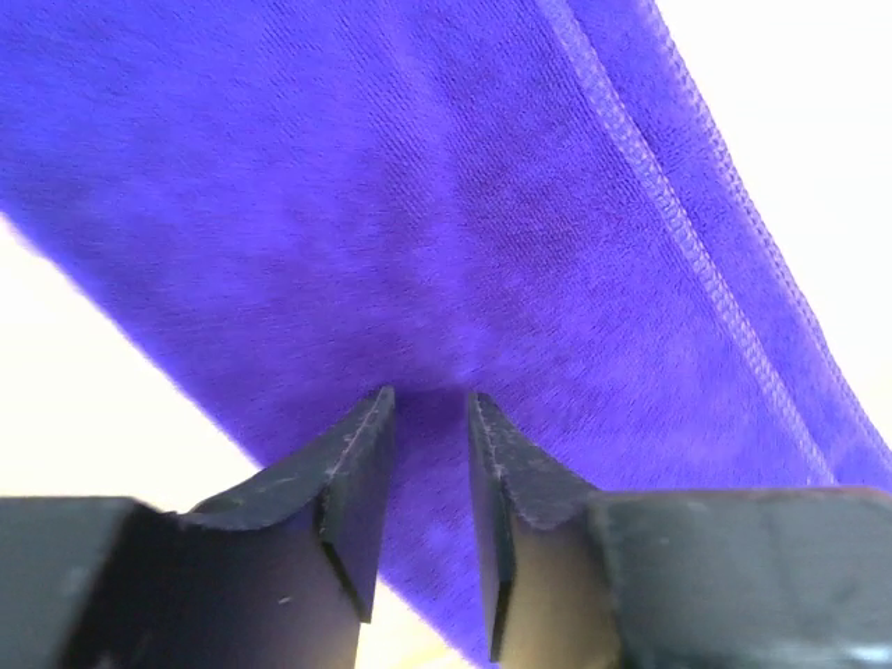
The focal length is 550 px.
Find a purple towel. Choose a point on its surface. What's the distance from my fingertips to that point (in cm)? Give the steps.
Where the fingertips would meet: pixel (428, 402), depth ≈ 14.9 cm
Purple towel: pixel (326, 201), depth ≈ 13.5 cm
Ahead = object depth - fingertip depth = 13.5 - 14.9 = -1.4 cm
Right of the fingertips ≈ -2.5 cm
Down from the fingertips ≈ -5.1 cm
Straight-line distance = √(ahead² + right² + down²) = √((-1.4)² + (-2.5)² + (-5.1)²) = 5.8 cm
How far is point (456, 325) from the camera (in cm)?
14.9
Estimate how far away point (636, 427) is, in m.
0.171
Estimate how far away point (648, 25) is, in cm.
13.1
